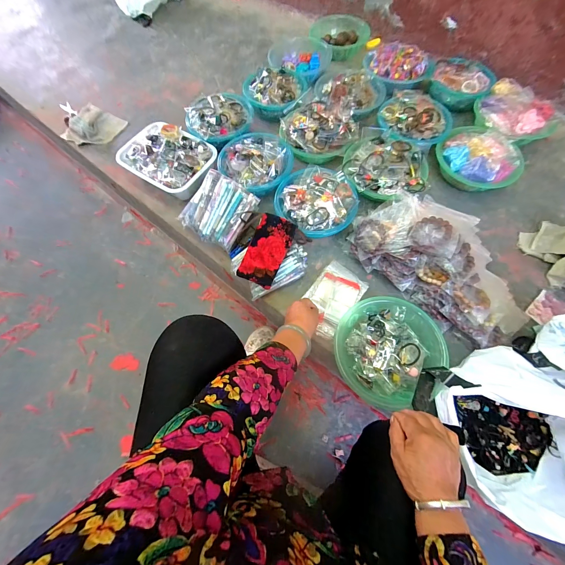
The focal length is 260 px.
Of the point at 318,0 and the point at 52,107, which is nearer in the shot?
the point at 52,107

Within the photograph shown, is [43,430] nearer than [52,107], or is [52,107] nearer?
[43,430]

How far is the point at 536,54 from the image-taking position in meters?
0.876

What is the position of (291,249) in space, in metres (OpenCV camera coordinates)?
(0.024, -0.087, 0.688)

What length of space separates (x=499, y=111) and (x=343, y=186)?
57.2 centimetres

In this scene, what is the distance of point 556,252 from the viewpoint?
0.692 m

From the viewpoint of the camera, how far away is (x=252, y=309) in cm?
89.6

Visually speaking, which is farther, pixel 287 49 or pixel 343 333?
pixel 287 49

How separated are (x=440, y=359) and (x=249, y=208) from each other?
58.8cm

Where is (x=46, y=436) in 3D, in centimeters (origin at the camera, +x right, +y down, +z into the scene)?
(-71.3, 46.5, 79.5)

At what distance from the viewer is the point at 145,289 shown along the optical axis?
92.3 cm

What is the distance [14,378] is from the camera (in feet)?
2.823

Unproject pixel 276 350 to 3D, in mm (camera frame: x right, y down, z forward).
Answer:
(-10, 112, 435)

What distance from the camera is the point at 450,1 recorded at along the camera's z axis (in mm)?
926

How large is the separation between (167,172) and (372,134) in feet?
2.068

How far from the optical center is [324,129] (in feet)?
2.633

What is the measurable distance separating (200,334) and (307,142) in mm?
659

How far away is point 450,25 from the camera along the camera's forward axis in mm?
965

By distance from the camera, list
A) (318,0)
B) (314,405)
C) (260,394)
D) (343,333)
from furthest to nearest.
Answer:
1. (318,0)
2. (314,405)
3. (343,333)
4. (260,394)

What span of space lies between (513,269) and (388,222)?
0.398 meters

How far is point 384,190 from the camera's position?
0.743 metres

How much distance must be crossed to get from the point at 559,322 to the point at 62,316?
55.03 inches

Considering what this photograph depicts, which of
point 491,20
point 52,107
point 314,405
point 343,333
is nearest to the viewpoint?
point 343,333
